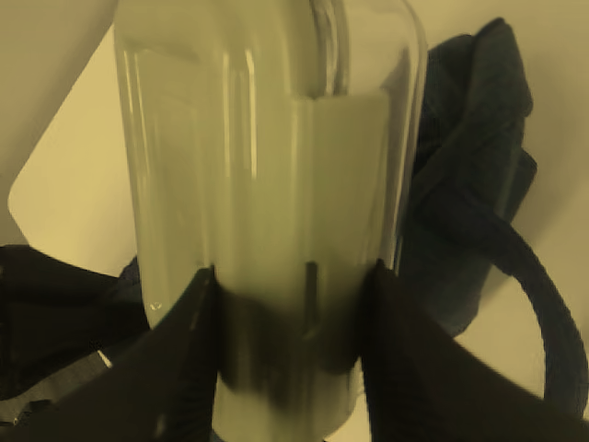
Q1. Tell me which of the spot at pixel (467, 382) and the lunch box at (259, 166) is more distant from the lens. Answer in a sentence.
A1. In this photo, of the spot at pixel (467, 382) and the lunch box at (259, 166), the more distant one is the lunch box at (259, 166).

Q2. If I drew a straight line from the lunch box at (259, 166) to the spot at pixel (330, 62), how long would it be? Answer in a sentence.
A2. The distance separating the lunch box at (259, 166) and the spot at pixel (330, 62) is roughly 1.1in.

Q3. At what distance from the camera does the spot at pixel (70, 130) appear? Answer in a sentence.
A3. Seen from the camera, the spot at pixel (70, 130) lies at a depth of 23.2in.

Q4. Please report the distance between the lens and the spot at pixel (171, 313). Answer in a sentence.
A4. Seen from the camera, the spot at pixel (171, 313) lies at a depth of 3.7in.

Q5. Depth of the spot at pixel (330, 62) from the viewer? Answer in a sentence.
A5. From the lens, the spot at pixel (330, 62) is about 3.9in away.

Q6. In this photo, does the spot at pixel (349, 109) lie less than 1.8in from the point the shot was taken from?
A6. No

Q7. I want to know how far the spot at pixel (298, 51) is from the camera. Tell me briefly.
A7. The spot at pixel (298, 51) sits 3.7in from the camera.

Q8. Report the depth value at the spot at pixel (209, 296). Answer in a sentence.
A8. The distance from the camera to the spot at pixel (209, 296) is 3.9in.

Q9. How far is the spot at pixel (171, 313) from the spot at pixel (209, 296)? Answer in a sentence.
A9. The estimated distance from the spot at pixel (209, 296) to the spot at pixel (171, 313) is 0.4in.

